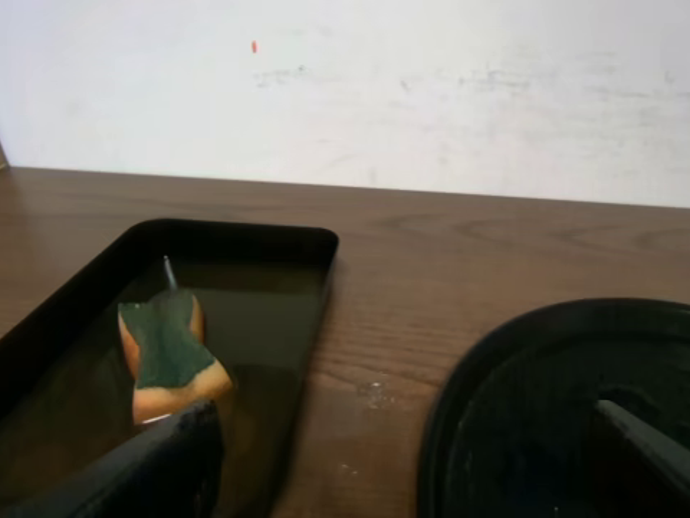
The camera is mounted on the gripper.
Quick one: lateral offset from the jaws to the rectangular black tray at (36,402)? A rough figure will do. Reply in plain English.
230 millimeters to the left to line up with the rectangular black tray.

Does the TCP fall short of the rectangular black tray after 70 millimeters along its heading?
yes

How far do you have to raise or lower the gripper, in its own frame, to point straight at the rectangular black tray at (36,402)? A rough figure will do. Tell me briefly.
Move 136 millimeters down.

